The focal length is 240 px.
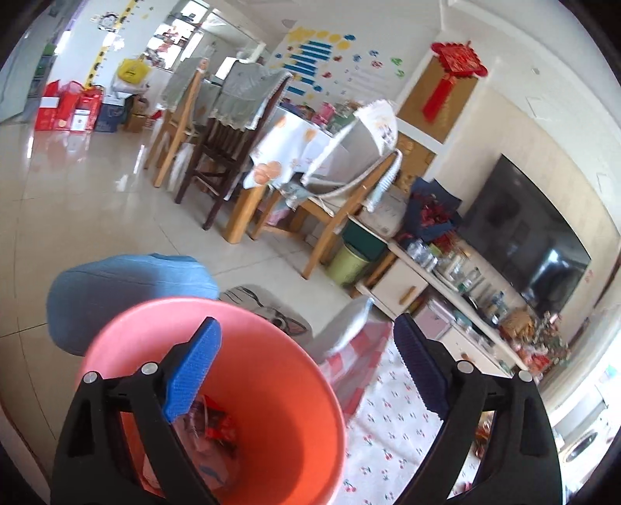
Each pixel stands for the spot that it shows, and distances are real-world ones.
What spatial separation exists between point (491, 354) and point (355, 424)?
1.56 metres

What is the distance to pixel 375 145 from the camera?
1048 millimetres

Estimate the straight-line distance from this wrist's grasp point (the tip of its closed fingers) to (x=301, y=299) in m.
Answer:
1.12

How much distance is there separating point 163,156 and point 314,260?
1.26m

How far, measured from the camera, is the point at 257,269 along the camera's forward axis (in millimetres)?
1243

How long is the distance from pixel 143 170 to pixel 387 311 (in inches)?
79.30

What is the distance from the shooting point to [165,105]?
1113 mm

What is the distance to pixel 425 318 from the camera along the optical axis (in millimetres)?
1268

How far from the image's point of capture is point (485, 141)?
1206 mm

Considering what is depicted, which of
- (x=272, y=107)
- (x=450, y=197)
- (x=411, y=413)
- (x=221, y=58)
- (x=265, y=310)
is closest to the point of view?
(x=411, y=413)

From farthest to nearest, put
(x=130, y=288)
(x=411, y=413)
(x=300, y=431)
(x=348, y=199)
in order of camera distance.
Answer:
(x=348, y=199)
(x=411, y=413)
(x=130, y=288)
(x=300, y=431)

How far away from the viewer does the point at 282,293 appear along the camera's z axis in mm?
1191

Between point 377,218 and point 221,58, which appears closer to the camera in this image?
point 377,218

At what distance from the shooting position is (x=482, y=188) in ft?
4.22

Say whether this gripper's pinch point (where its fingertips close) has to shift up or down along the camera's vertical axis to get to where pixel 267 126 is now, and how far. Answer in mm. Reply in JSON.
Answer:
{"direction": "up", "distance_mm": 646}

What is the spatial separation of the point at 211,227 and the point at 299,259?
0.61 meters

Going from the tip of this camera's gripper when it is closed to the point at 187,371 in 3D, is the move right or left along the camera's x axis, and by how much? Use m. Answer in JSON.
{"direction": "left", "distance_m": 0.044}

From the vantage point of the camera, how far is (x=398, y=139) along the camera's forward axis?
1500 mm

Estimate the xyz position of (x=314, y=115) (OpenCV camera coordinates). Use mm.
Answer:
(50, -888, 1344)

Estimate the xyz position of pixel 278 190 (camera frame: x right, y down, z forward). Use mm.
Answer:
(-164, -364, 1343)

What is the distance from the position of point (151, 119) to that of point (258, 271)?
106.25 inches

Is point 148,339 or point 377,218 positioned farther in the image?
point 377,218

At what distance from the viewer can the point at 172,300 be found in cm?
18.3

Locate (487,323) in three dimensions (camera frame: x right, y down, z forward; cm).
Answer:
(119.1, 45.5, 118.4)

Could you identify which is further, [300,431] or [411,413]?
[411,413]

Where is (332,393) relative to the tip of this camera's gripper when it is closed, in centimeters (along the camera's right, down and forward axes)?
(2.4, 9.4, 6.1)

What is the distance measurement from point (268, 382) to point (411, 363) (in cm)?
18.8
